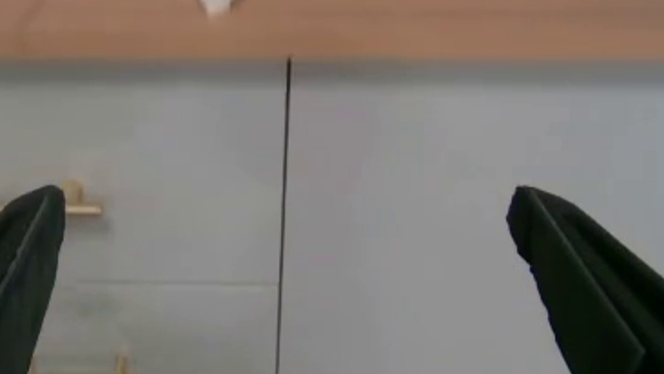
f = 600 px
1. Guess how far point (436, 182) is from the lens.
43.7 cm
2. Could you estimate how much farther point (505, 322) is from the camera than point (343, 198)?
12.7 cm
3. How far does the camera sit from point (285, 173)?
42.0 cm
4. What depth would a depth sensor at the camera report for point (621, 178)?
45.1 cm
